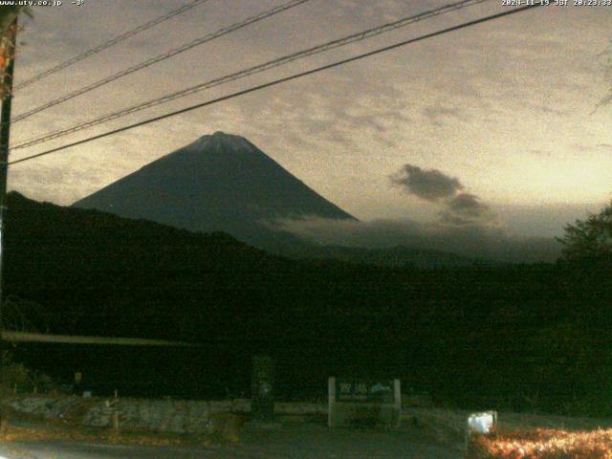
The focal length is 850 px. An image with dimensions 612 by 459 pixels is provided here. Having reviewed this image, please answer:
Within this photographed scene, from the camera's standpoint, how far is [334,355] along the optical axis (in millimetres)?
41812

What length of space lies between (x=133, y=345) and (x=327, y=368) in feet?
30.3

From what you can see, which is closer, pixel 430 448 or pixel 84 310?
pixel 430 448

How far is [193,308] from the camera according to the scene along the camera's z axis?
48094 mm

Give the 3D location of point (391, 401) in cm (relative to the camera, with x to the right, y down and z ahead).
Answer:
(223, 448, 2205)

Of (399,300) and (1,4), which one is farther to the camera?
(399,300)

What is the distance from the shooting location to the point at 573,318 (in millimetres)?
34500

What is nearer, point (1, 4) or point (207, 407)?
point (1, 4)

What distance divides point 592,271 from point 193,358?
18.4 meters

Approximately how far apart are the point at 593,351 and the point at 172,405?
17.1 metres

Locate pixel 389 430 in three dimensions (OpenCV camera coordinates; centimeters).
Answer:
(214, 514, 2158)

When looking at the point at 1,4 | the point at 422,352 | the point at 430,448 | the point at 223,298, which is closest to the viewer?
the point at 1,4

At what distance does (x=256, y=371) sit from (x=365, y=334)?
2239 centimetres

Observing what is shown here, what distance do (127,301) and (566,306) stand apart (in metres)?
23.7

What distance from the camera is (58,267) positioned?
158 feet

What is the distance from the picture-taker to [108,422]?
20469 millimetres

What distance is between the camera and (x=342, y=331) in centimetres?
4459

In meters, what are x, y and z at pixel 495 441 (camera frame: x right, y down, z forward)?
(2.45, 2.73, 10.91)

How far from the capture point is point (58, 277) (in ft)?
153

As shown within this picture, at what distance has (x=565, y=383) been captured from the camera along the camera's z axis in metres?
33.2

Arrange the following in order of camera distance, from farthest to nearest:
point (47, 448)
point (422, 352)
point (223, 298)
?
point (223, 298)
point (422, 352)
point (47, 448)

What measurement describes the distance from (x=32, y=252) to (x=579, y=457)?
44.3 meters

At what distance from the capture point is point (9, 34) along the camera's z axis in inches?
348
